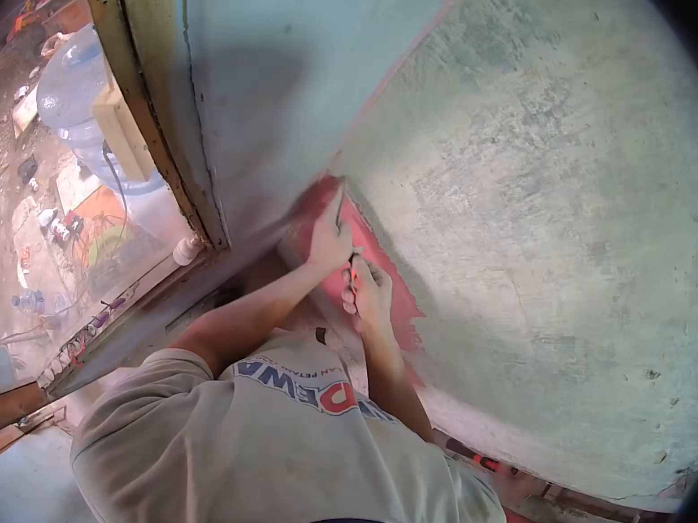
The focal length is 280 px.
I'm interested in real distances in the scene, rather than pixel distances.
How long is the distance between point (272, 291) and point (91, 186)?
3.229 feet

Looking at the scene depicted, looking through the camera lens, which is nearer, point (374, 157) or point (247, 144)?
point (247, 144)

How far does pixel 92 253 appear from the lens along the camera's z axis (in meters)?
0.632

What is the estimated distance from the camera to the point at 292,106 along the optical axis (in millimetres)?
253

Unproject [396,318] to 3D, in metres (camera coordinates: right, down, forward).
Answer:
(0.130, 0.154, 0.736)

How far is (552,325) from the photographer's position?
0.319 m

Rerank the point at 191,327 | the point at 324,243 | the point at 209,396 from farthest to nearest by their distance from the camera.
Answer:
1. the point at 324,243
2. the point at 191,327
3. the point at 209,396

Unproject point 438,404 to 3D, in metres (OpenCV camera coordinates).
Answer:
(0.321, 0.492, 0.836)

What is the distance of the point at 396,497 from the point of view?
16.0 cm

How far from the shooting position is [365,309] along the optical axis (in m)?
0.441

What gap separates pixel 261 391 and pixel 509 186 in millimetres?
354

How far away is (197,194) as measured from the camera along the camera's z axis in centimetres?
33.8

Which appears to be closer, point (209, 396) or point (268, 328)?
point (209, 396)

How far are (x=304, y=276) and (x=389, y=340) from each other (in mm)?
174

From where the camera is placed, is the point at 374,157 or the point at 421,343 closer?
the point at 374,157

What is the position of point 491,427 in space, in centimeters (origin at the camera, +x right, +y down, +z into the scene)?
(41.9, 46.3, 60.2)

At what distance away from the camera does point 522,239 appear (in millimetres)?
304

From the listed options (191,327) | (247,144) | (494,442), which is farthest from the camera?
(494,442)

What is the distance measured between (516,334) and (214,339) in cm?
47.5

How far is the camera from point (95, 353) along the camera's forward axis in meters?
0.520

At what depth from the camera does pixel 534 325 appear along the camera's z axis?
0.346 m

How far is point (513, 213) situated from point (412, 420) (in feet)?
1.191

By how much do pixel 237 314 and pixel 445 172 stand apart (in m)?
0.358
